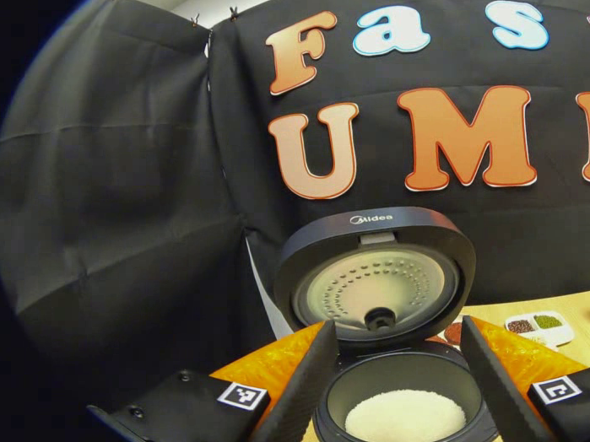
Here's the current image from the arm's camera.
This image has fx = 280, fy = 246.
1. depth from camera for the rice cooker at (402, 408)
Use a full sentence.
Seen from the camera, the rice cooker at (402, 408) lies at a depth of 11.9 in.
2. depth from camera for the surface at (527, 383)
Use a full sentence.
Seen from the camera, the surface at (527, 383) lies at a depth of 2.0 in.
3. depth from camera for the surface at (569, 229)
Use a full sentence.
Seen from the camera, the surface at (569, 229) lies at a depth of 16.6 in.
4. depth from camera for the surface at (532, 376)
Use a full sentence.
Seen from the camera, the surface at (532, 376) lies at a depth of 2.1 in.
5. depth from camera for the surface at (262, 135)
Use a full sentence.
Seen from the camera, the surface at (262, 135) lies at a depth of 36.2 in.
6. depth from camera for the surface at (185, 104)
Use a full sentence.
Seen from the camera, the surface at (185, 104) lies at a depth of 32.9 in.
